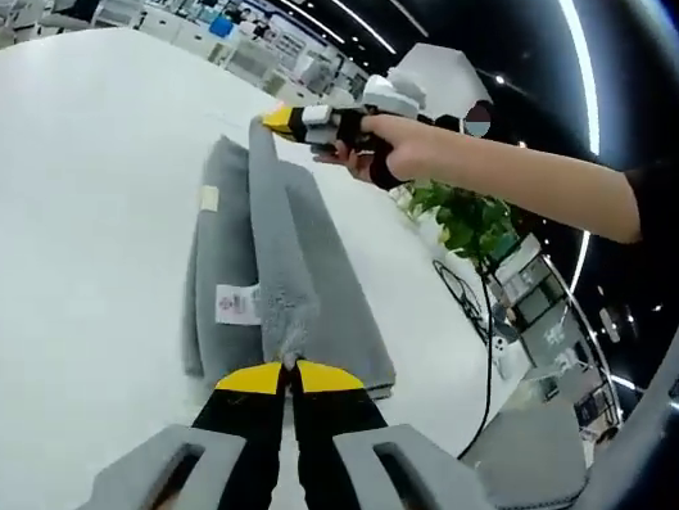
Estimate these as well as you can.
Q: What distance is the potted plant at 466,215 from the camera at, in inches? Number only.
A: 30.4
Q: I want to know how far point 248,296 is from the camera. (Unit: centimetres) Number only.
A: 19.3
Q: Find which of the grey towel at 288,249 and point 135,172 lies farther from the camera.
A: point 135,172
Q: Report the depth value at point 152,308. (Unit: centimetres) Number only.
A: 13.7
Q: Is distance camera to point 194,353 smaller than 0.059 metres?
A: No.
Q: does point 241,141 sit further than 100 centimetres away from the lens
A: No.
